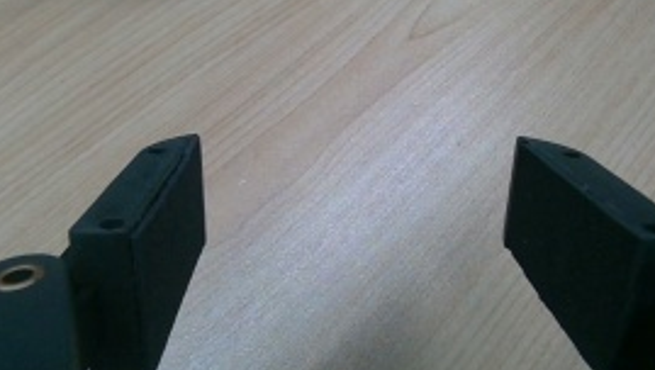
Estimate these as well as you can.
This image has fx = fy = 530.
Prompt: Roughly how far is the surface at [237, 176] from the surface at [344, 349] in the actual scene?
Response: 2.5 in.

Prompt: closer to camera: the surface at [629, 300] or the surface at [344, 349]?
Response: The surface at [629, 300].

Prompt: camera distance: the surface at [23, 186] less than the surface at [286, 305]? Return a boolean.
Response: False

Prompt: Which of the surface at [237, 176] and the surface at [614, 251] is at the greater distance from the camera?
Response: The surface at [237, 176].

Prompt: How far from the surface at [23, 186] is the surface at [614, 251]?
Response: 6.9 in.

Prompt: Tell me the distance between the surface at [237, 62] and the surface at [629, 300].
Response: 6.3 in.

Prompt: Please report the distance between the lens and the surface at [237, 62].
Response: 7.8 in.

